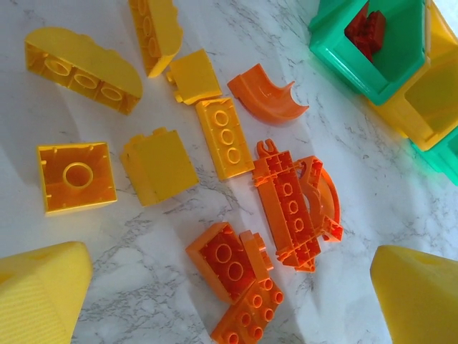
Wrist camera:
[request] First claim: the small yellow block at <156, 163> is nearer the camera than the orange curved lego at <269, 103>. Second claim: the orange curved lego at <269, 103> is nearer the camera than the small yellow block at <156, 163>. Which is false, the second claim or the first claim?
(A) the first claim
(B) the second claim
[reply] (B) the second claim
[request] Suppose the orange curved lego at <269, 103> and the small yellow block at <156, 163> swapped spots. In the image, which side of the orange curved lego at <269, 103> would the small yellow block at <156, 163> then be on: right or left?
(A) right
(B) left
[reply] (A) right
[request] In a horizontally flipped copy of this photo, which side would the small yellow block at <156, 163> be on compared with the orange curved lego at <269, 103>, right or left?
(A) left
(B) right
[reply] (B) right
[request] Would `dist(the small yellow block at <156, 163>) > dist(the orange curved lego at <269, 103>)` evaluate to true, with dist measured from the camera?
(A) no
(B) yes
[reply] (A) no
